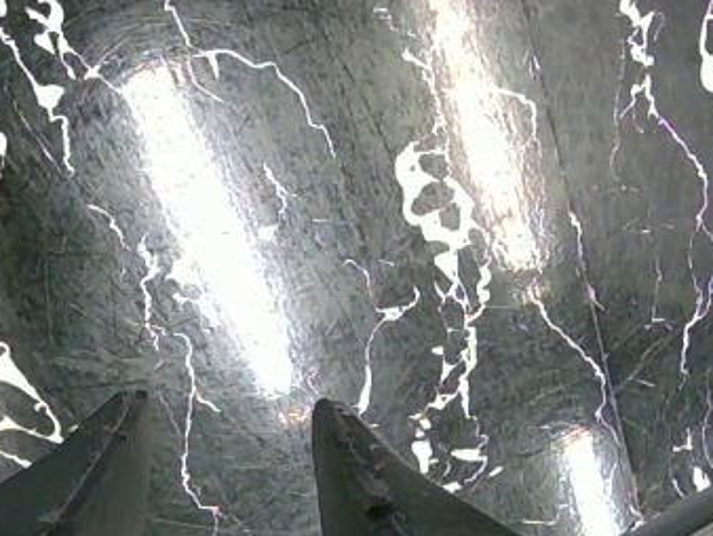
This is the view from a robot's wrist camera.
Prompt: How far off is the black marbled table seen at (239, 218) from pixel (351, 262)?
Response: 1.7 in or so.

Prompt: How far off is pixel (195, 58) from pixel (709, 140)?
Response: 8.2 in or so.

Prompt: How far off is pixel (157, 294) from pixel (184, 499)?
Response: 3.0 in or so.

